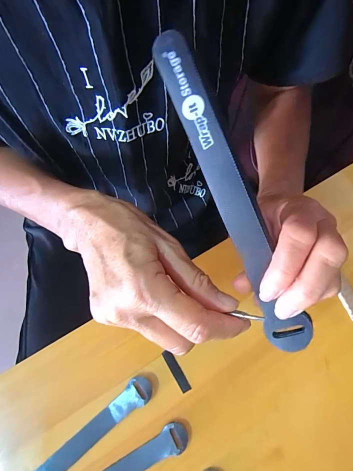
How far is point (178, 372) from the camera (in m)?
0.300
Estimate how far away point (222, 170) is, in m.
0.164
